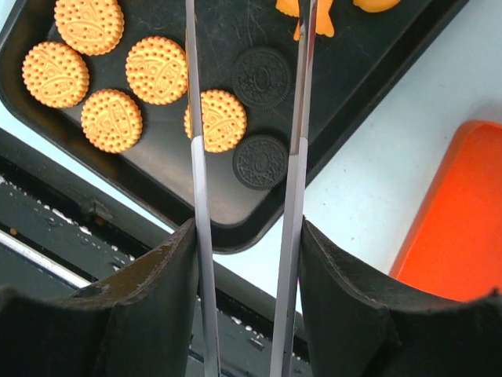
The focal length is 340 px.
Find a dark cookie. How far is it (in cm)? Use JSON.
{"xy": [262, 72], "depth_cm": 24.6}
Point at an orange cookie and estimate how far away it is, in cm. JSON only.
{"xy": [155, 67], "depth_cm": 25.0}
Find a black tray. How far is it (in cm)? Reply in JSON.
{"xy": [363, 58], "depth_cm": 25.2}
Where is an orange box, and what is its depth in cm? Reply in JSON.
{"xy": [495, 236], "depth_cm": 28.9}
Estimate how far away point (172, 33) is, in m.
0.252
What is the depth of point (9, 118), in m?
0.276
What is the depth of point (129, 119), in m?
0.261
